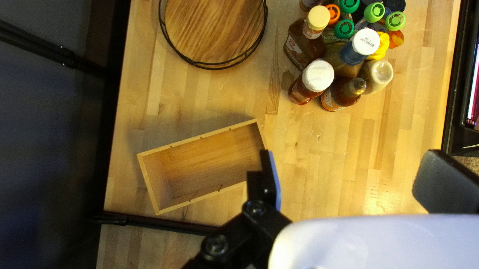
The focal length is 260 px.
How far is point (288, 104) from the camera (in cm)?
61.5
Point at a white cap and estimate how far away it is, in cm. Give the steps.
Location: (318, 72)
Opposite edges: (306, 87), (330, 64)
Span in the image = √((330 - 306)² + (87 - 64)²) = 33 px
True span ≈ 5.8 cm
Distance from the camera = focal length × true span / span in the image = 260 × 5.8 / 33 = 45.7 cm
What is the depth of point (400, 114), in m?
0.61
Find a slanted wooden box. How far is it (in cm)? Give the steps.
Location: (193, 168)
Opposite edges: (146, 184), (265, 147)
Span in the image = √((265 - 146)² + (184 - 147)²) = 125 px
True span ≈ 26.9 cm
Distance from the camera = focal length × true span / span in the image = 260 × 26.9 / 125 = 56.0 cm
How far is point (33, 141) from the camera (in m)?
0.59
